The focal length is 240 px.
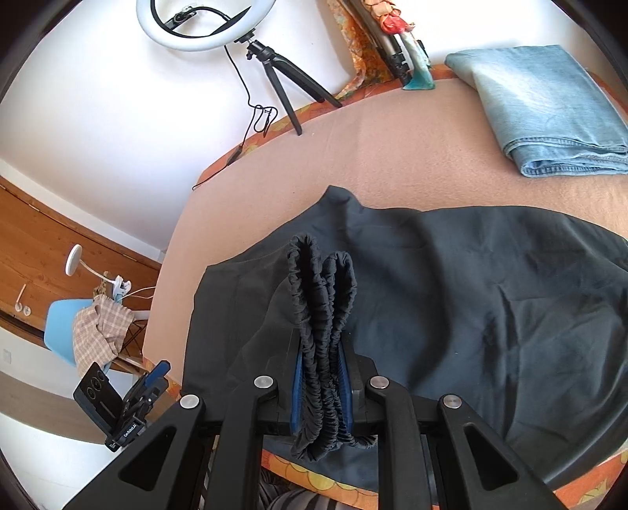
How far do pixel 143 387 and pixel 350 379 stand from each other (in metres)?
0.33

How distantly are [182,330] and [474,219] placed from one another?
0.48m

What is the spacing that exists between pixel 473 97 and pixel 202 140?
0.69m

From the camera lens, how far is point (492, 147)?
19.4 cm

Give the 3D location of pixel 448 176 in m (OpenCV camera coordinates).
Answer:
(0.141, -0.102, 0.218)

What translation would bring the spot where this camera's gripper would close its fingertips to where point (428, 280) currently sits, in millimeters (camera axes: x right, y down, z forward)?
(82, -29, 38)

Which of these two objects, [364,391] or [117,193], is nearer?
[364,391]

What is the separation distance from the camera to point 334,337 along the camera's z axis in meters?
0.10

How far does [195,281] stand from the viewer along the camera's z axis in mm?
435

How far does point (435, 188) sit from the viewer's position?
0.729 feet

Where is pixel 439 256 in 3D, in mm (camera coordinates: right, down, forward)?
(90, -11, 163)

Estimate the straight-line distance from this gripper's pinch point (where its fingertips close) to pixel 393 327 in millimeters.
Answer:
76

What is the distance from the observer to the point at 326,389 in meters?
0.10

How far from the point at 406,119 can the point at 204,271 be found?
0.43 m

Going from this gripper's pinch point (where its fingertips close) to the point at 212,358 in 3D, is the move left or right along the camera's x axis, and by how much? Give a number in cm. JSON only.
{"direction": "left", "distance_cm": 14.3}

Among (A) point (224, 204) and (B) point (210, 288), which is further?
(A) point (224, 204)

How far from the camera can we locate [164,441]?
0.155 ft

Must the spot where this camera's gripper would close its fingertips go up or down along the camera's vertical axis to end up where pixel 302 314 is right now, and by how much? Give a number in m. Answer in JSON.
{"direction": "up", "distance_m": 0.018}

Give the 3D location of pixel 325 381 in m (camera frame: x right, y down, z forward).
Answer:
(0.004, 0.051, 0.104)

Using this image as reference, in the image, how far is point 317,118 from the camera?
0.40 metres

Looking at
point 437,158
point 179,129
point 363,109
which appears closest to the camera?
point 437,158

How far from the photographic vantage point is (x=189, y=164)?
2.294 feet

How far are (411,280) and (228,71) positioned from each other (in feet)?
1.86

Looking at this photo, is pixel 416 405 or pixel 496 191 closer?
pixel 416 405

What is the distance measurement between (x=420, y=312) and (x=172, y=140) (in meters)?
0.81

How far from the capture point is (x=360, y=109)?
0.34 meters

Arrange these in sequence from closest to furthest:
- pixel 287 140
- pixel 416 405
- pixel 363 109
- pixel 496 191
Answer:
pixel 416 405 → pixel 496 191 → pixel 363 109 → pixel 287 140
